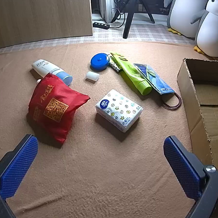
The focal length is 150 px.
Edge to edge, the tissue pack at 118,110 spans seven centimetres.
In camera coordinates, the tan blanket at 99,179 has a depth of twenty-two centimetres.
Ranking the tissue pack at 118,110 and the green tube at 133,76 by depth, the farther comes out as the green tube.
